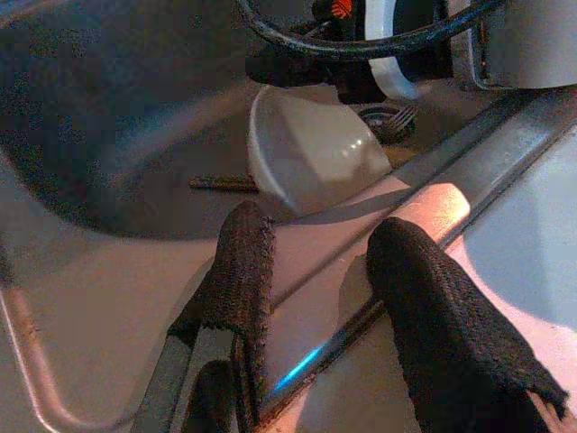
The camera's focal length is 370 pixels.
(1) Find a white bowl and give the pixel.
Solution: [311, 149]
(2) Depth reading at the point at [517, 316] in inches? Round it.
Solution: About 4 inches
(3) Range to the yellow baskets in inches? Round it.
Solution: I don't see any yellow baskets in this image.
